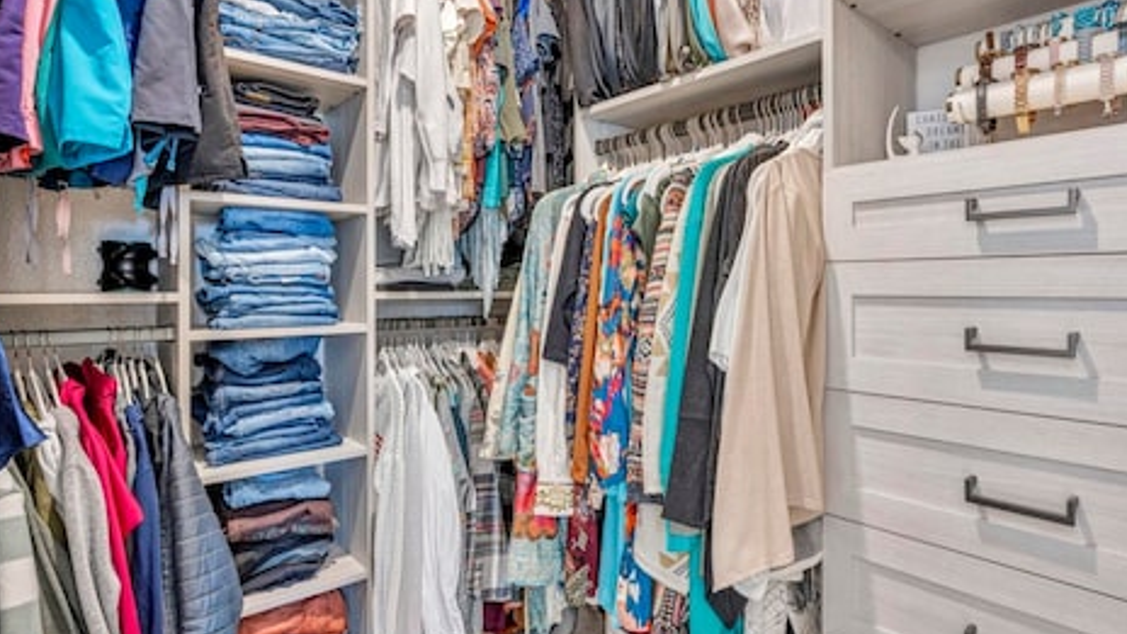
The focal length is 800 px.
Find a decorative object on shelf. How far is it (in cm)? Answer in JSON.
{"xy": [1062, 64], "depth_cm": 94.5}
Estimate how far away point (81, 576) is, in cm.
106.2
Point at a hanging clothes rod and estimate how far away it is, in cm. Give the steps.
Location: (722, 120)
Edge pixels: (593, 149), (822, 95)
Span in the image = sqrt((822 - 593)**2 + (149 - 95)**2) = 235 px
Physical span ~ 38.3 cm
Distance from the camera = focal length * physical span / span in the image = 800 * 38.3 / 235 = 130.4 cm
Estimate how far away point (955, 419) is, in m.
0.931
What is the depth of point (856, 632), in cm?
102.6
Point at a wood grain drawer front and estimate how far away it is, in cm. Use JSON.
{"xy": [1113, 188], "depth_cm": 80.9}
